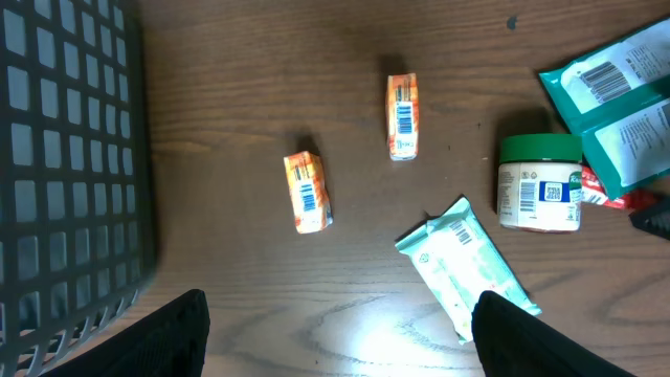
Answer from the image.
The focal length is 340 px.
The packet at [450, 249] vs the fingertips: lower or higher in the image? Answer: higher
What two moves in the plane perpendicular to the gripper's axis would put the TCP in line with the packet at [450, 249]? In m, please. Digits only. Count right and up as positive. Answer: (0.112, -0.129)
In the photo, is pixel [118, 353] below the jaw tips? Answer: yes
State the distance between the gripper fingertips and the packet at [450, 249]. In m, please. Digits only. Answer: 0.266
